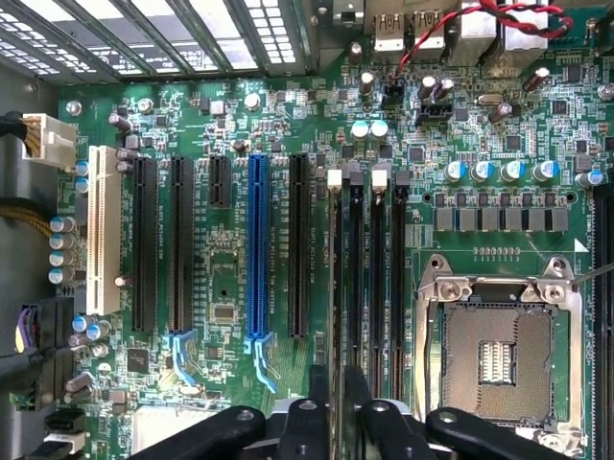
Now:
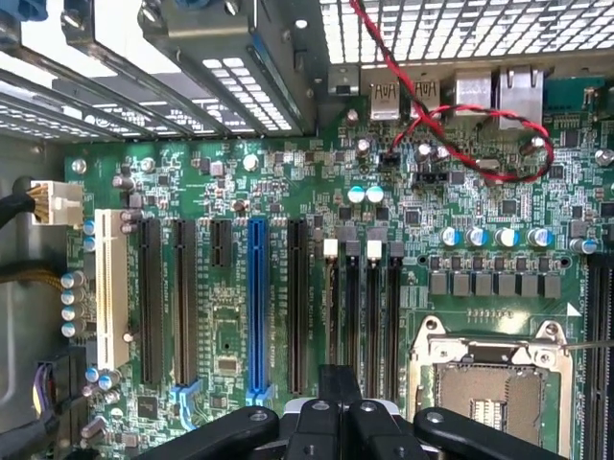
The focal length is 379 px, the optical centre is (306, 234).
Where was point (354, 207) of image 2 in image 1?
[357, 145]
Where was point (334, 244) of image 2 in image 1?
[338, 175]
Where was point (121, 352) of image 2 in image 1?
[112, 298]
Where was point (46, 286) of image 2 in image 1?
[34, 230]
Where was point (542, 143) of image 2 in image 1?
[546, 74]
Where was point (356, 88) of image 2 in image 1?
[361, 14]
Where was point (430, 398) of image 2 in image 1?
[437, 341]
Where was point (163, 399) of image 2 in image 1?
[155, 351]
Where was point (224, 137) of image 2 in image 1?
[226, 77]
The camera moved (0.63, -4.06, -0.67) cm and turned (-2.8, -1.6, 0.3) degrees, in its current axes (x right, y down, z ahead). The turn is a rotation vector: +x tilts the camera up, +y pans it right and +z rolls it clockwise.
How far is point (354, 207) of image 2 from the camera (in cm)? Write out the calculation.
In image 1: (357, 145)
Lens distortion: small
Corrected for the turn = (357, 145) rotated by (2.8, 1.6, -0.3) degrees = (368, 124)
Parallax in y = 124 - 207 = -83 px
Pixels from centre = 124 - 234 = -110 px
Depth = (focal length * move down - pixels from centre * move ahead) / parallax = (379 * (-4.06) - (-110) * (-0.67)) / (-83) = (-1538.74 - 73.7) / (-83) = -1612.44 / (-83) = 19.4 cm
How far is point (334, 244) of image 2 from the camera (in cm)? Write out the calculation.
In image 1: (338, 175)
Lens distortion: small
Corrected for the turn = (338, 175) rotated by (2.8, 1.6, -0.3) degrees = (349, 155)
Parallax in y = 155 - 244 = -89 px
Pixels from centre = 155 - 234 = -79 px
Depth = (focal length * move down - pixels from centre * move ahead) / parallax = (379 * (-4.06) - (-79) * (-0.67)) / (-89) = (-1538.74 - 52.93) / (-89) = -1591.67 / (-89) = 17.9 cm
